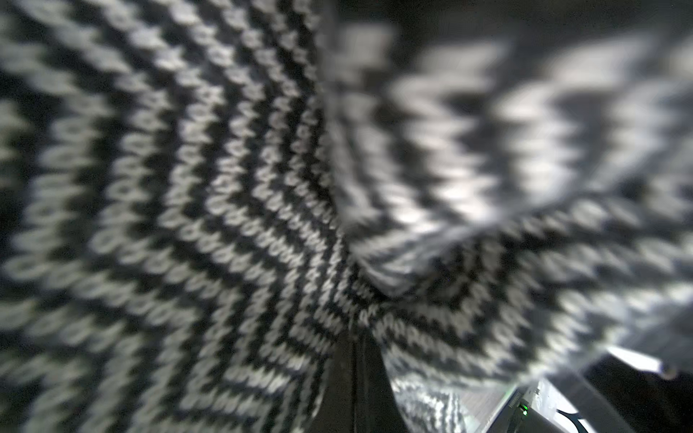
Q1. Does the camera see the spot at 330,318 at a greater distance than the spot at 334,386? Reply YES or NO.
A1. YES

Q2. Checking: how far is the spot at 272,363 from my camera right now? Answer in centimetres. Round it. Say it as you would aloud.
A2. ten centimetres

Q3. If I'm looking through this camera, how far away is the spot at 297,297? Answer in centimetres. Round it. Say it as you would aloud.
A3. ten centimetres

